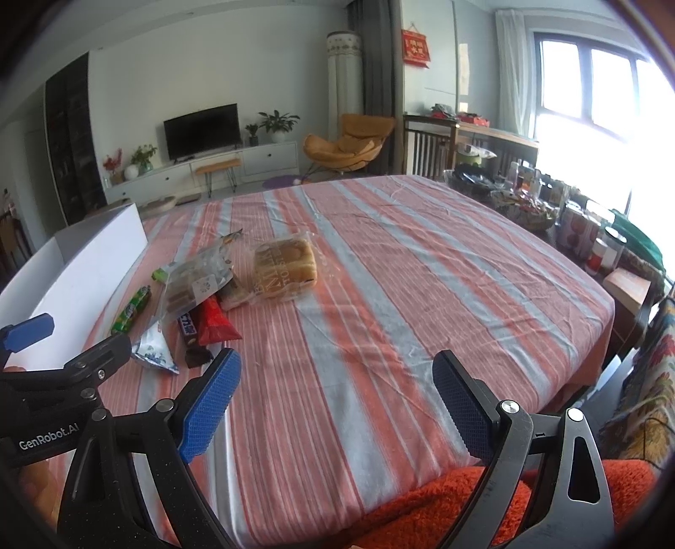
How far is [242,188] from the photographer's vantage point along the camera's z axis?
2476 mm

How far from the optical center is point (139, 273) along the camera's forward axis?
36.9cm

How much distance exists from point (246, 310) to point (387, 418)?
198mm

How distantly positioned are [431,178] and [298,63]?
201.9cm

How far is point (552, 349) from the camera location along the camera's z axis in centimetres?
21.4

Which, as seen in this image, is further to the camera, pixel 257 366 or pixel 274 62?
pixel 274 62

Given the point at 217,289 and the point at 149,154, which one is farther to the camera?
the point at 149,154

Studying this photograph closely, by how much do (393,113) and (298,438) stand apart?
108.24 inches

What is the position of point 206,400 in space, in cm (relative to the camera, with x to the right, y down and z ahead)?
(-4.5, 4.3, 7.7)

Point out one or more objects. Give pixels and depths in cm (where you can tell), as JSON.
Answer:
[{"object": "loaf", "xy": [284, 267], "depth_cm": 28.8}, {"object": "orange fuzzy cloth", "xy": [443, 506]}]

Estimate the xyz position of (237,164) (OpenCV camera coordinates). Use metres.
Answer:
(-0.986, -1.173, 2.358)

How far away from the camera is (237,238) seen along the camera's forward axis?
0.44 metres

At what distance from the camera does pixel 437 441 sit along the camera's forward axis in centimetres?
16.3

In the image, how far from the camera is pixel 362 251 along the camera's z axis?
0.39 metres

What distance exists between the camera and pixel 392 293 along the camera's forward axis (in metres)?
0.31

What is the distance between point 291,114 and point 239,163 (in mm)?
853

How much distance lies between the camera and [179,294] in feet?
0.82

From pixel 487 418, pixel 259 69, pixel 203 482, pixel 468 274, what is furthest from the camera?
pixel 259 69
